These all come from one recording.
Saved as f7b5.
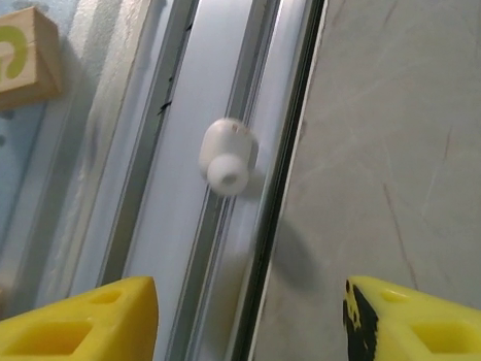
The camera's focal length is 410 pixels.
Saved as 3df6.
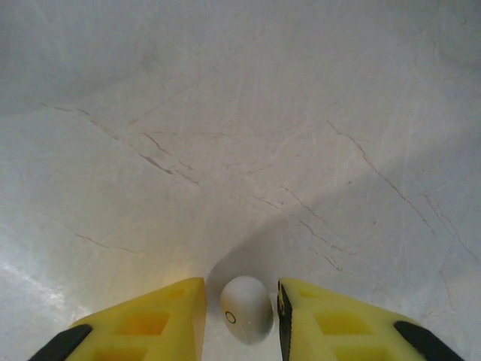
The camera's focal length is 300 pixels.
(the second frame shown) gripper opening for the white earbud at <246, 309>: 16 millimetres
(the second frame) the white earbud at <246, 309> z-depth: 88 millimetres
